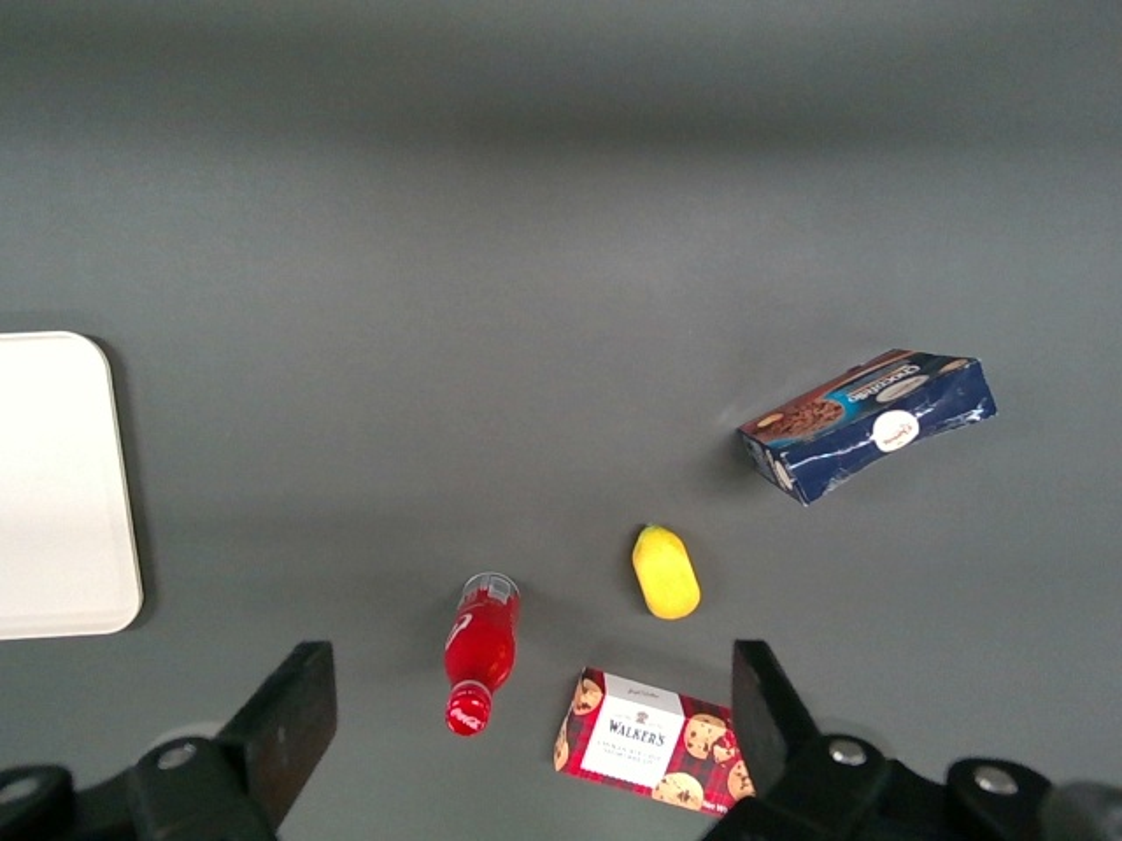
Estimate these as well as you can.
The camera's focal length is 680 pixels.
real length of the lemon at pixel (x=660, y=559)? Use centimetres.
8.3
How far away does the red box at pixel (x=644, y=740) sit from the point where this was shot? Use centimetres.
59.8
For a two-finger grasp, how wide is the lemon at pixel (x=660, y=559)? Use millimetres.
46
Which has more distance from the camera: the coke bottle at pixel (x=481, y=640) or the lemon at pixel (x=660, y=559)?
lemon
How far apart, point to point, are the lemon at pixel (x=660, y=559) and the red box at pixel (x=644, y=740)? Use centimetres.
17.0
